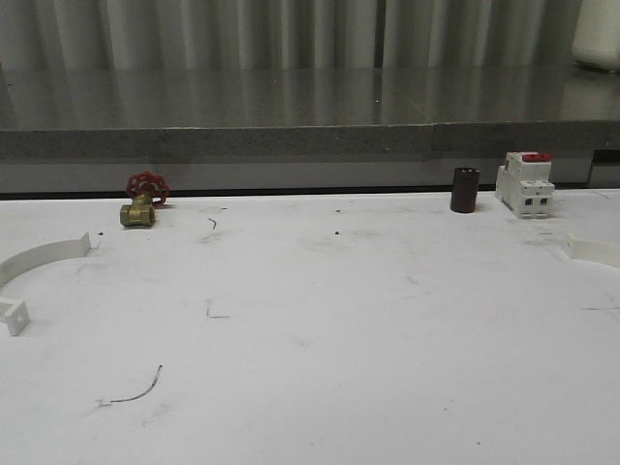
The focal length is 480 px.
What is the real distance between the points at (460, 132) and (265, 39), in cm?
79.2
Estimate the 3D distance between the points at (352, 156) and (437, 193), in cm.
13.1
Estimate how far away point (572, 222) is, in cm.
56.9
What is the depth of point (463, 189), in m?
0.577
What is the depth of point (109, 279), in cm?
46.5
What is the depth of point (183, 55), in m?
1.250
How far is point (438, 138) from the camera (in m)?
0.623
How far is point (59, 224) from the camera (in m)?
0.585
